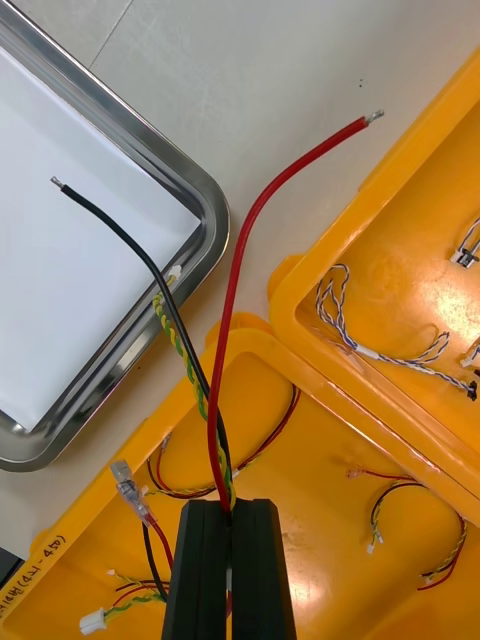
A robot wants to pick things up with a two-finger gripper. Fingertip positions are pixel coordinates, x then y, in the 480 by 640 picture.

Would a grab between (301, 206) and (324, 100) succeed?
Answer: No

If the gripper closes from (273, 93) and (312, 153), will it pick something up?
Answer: No

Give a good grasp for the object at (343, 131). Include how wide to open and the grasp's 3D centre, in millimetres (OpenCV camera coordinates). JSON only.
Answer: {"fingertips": [[280, 135], [319, 190]], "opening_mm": 28, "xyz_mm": [29, -65, 165]}

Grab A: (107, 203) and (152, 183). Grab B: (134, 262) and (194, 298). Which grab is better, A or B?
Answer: B

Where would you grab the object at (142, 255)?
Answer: [[141, 291], [173, 252]]

